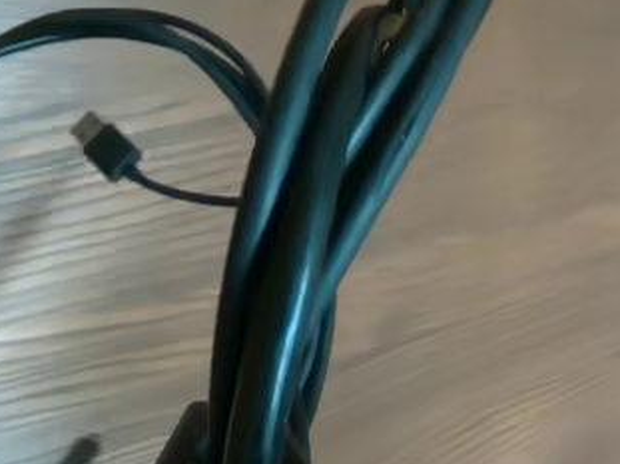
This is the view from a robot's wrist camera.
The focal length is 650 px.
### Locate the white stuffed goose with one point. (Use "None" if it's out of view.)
None

### Estimate how far from the lens the small black plug is. Use millimeters. (Use "None" if it's out of view.)
Roughly 354 mm from the viewpoint.

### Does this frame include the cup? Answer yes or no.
no

### closest to cam between the spot at pixel (x=208, y=437) and the spot at pixel (x=437, y=357)?
It looks like the spot at pixel (x=208, y=437) is nearer.

